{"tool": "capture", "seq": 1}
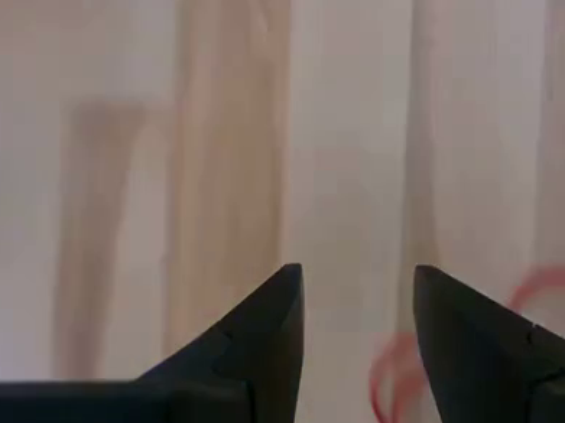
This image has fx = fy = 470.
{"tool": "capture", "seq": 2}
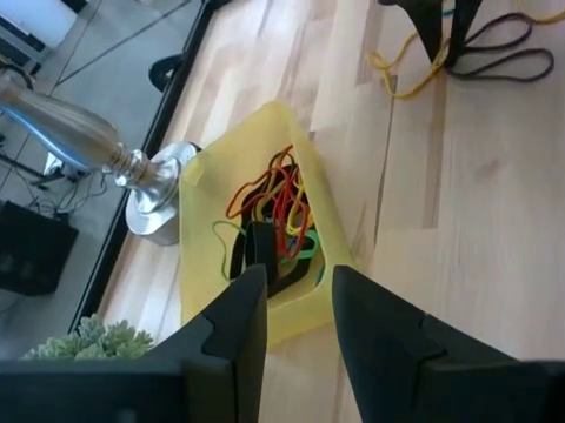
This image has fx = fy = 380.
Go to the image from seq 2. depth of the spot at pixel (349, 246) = 11.9 inches
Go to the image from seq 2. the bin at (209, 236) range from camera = 14.0 inches
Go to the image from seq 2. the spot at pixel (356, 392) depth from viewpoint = 3.5 inches
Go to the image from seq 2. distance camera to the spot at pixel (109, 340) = 10.4 inches
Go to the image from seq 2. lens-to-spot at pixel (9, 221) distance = 90.9 inches
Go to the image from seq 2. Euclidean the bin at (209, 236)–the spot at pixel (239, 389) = 11.8 inches
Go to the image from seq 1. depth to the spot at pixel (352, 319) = 6.7 inches
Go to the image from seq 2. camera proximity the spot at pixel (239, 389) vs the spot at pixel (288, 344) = the spot at pixel (239, 389)
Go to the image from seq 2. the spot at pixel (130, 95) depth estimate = 119.6 inches
